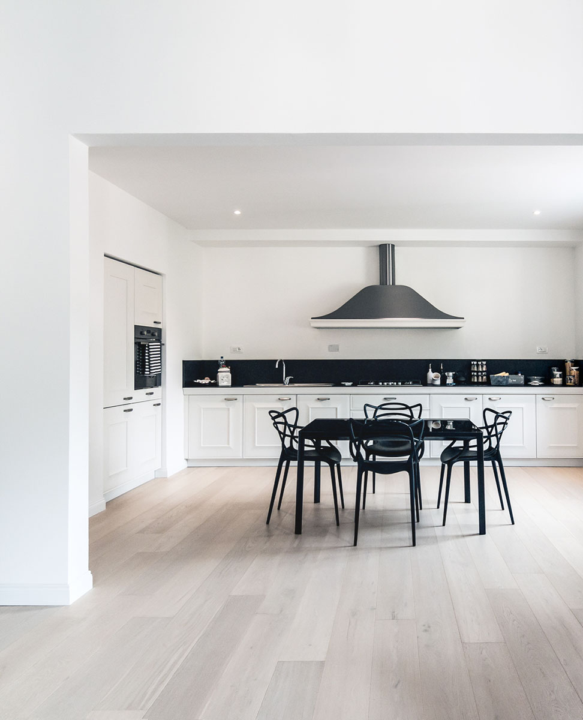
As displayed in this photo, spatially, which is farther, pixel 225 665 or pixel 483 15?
pixel 483 15

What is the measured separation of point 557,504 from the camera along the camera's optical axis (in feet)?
16.6

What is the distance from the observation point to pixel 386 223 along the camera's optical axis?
21.8 feet

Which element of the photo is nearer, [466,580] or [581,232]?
[466,580]

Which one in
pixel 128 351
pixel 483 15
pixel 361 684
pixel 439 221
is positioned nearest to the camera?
pixel 361 684

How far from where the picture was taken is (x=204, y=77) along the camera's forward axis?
2945 mm

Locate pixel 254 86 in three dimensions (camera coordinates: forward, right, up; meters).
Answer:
(2.94, -0.18, 1.33)

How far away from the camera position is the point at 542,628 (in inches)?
106

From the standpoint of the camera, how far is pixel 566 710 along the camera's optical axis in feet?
6.73

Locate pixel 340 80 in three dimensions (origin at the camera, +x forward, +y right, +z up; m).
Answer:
(2.93, 0.24, 1.36)

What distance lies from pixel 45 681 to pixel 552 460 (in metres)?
5.92

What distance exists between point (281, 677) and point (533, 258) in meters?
6.41

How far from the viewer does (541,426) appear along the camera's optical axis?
6719 mm

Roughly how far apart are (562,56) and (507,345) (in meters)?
4.90

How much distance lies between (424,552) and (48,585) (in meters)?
2.21

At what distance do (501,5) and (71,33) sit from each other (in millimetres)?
2119

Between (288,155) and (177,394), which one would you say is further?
(177,394)

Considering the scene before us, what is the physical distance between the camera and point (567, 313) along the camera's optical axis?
7.37 meters

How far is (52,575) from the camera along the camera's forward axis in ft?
9.95

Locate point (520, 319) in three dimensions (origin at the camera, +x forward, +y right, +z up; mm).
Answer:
(7402, 2811, 497)

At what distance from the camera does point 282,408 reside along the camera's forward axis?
6758 mm

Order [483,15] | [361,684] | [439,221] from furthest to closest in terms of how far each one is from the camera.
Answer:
[439,221]
[483,15]
[361,684]

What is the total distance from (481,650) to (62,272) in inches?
102
